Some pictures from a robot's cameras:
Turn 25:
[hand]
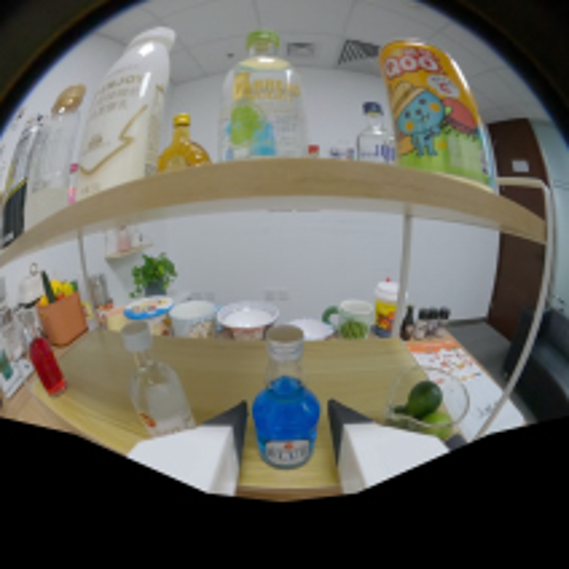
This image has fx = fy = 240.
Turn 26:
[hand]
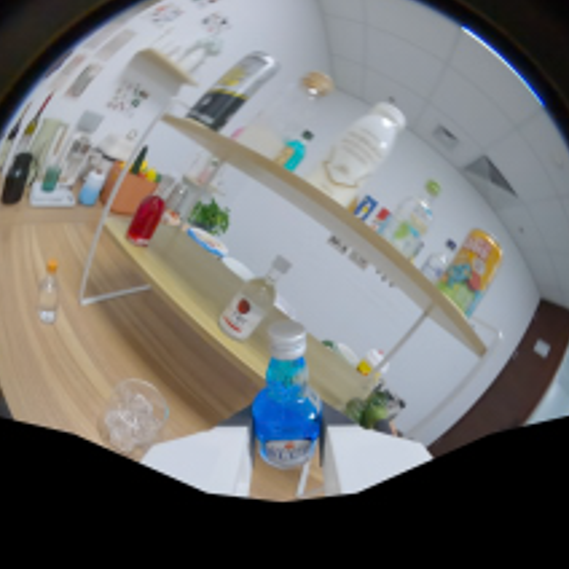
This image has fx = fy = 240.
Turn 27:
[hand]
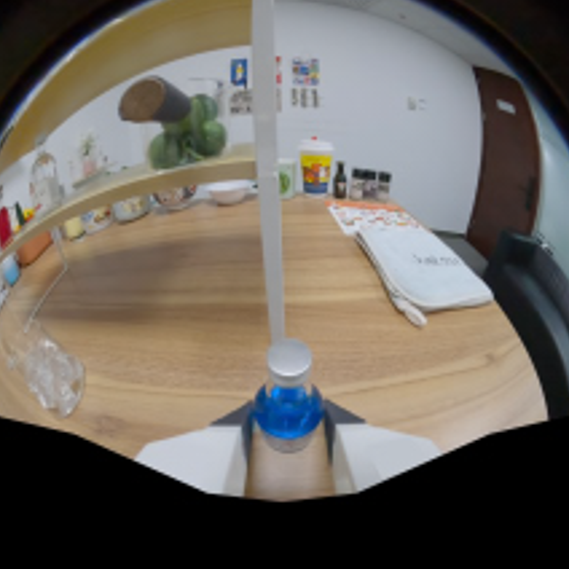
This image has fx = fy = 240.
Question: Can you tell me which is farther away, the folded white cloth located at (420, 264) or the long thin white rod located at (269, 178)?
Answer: folded white cloth

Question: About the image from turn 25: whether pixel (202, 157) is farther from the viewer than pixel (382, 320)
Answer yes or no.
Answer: No.

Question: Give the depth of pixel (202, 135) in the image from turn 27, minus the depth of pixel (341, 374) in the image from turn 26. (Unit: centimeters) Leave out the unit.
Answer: -23.9

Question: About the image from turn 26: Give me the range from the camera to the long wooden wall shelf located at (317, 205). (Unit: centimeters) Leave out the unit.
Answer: 19.2

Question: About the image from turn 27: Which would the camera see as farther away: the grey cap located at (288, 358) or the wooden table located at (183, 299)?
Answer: wooden table

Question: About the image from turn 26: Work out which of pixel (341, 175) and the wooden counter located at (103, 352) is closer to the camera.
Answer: pixel (341, 175)

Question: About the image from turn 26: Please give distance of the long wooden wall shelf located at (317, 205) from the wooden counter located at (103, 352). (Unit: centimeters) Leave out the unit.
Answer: 34.7

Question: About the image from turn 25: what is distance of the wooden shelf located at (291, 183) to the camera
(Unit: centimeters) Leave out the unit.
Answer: 5.7

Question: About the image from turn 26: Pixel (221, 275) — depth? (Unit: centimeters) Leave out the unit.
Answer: 37.2

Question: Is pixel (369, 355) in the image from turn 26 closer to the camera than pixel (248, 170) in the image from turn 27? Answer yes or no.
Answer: No.

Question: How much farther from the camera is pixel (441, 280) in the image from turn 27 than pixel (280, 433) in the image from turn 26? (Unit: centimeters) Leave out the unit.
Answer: 17.1

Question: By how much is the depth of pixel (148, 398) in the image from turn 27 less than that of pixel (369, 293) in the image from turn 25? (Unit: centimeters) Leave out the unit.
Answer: 185.7

